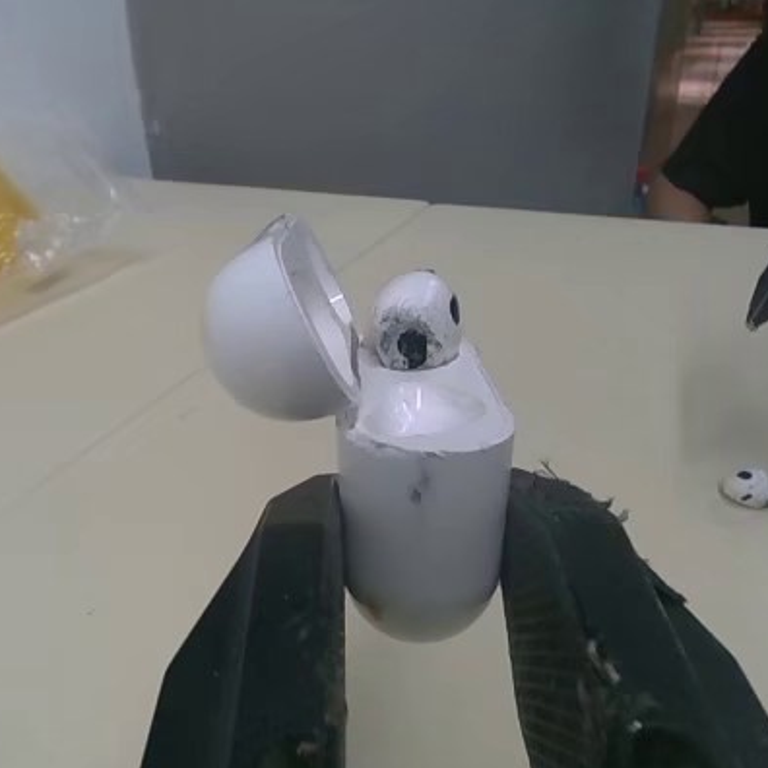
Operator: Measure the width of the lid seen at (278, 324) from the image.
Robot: about 17 millimetres
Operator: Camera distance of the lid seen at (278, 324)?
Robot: about 79 millimetres
